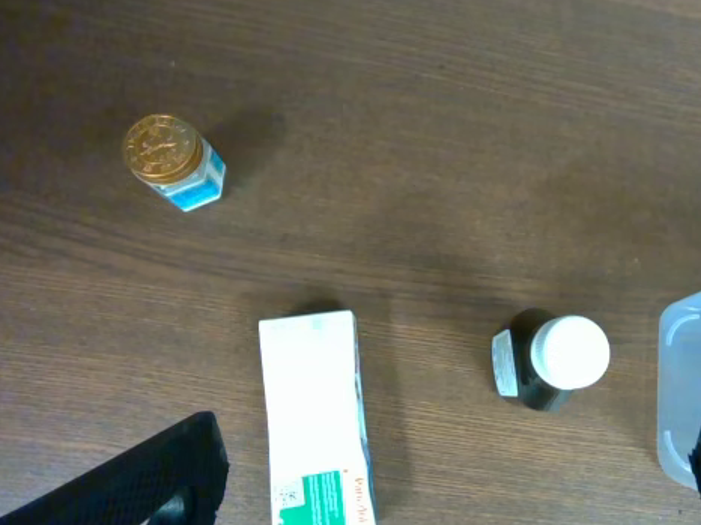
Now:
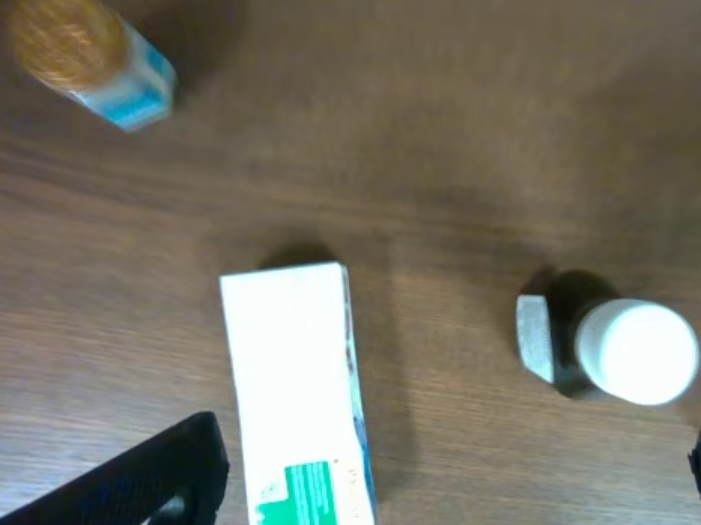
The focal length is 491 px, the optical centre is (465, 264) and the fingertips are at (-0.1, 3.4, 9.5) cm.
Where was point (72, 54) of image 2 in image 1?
[164, 159]
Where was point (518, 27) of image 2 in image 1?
[487, 135]
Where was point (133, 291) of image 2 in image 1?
[182, 338]
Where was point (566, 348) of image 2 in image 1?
[523, 365]
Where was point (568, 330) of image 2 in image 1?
[526, 349]
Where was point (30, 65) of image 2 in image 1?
[133, 166]
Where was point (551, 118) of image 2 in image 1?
[514, 201]
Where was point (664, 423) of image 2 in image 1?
[619, 446]
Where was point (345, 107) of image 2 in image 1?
[355, 195]
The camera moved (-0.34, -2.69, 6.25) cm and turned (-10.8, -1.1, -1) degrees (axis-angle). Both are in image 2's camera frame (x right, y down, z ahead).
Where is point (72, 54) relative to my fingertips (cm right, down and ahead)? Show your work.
In image 1: (164, 159)
Lens distortion: small
Without the rotation = (164, 159) rotated by (10.8, 1.1, 1) degrees = (162, 53)
Disparity in x = 162 − 72 = 90 px
Pixels from centre = 162 − 465 = -303 px
Depth = (focal length × move right − pixels from centre × move ahead) ÷ disparity = (491 × (-0.34) − (-303) × 6.25) ÷ 90 = (-166.94 − (-1893.75)) ÷ 90 = 1726.81 ÷ 90 = 19.2 cm
Right of the camera ≈ -15.6 cm
Down from the camera ≈ -8.3 cm
From the fingertips = (right, down, depth) − fingertips = (-15.6, -8.3, 19.2) − (-0.1, 3.4, 9.5) = (-15.5, -11.7, 9.7) cm
Between the fingers? no
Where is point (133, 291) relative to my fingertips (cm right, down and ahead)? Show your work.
In image 1: (182, 338)
Lens distortion: small
Without the rotation = (182, 338) rotated by (10.8, 1.1, 1) degrees = (197, 240)
Disparity in x = 197 − 133 = 64 px
Pixels from centre = 197 − 465 = -268 px
Depth = (focal length × move right − pixels from centre × move ahead) ÷ disparity = (491 × (-0.34) − (-268) × 6.25) ÷ 64 = (-166.94 − (-1675)) ÷ 64 = 1508.06 ÷ 64 = 23.6 cm
Right of the camera ≈ -16.2 cm
Down from the camera ≈ 1.3 cm
From the fingertips = (right, down, depth) − fingertips = (-16.2, 1.3, 23.6) − (-0.1, 3.4, 9.5) = (-16.1, -2.1, 14.1) cm
Between the fingers? no
